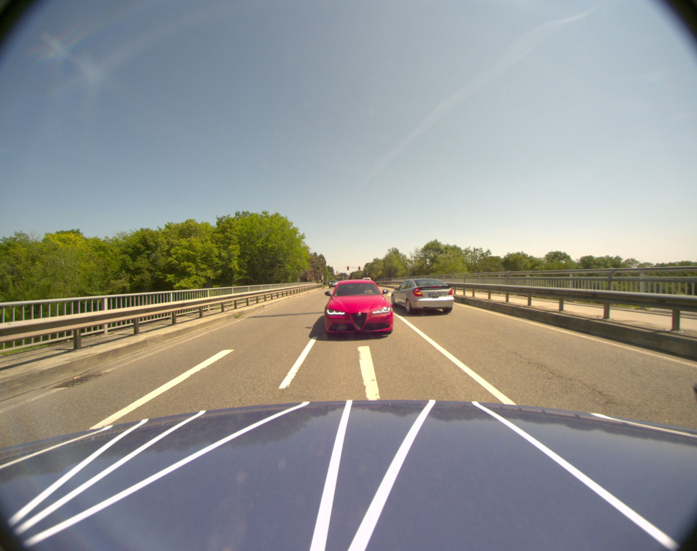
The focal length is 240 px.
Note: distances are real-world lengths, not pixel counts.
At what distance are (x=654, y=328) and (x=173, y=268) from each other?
4096cm

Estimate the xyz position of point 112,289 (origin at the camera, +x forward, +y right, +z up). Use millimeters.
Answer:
(31019, -30041, -1367)

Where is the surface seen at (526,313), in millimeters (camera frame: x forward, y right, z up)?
(8175, 5885, -1168)

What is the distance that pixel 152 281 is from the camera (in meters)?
32.2

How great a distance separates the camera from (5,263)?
4124 cm

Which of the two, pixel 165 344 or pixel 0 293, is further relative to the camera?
pixel 0 293

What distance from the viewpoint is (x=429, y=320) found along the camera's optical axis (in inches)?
345

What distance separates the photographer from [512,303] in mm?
10963

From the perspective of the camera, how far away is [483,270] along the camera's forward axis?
6134 cm

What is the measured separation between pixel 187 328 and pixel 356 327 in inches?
220

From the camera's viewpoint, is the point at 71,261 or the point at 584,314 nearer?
the point at 584,314

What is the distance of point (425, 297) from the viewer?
318 inches

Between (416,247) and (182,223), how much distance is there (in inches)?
1770

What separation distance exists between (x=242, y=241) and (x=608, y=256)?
98205 millimetres

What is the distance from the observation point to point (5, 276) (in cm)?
4000

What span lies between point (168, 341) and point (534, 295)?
36.9ft

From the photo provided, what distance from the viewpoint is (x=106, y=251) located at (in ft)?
162

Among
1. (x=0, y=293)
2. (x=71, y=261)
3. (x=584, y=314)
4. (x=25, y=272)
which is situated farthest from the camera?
(x=25, y=272)

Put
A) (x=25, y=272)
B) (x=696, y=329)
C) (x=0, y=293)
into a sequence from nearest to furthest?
(x=696, y=329) → (x=0, y=293) → (x=25, y=272)

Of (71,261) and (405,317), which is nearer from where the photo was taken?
(405,317)

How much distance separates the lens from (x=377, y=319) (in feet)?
20.5

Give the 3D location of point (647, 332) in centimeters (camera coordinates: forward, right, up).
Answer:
(540, 658, -119)

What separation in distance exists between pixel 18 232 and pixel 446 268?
292ft
